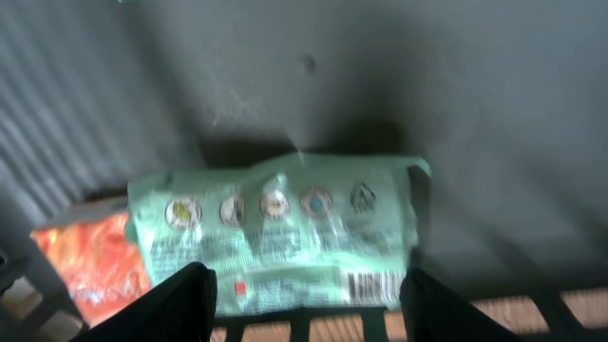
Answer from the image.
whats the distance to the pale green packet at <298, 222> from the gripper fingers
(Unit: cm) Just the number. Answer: 3
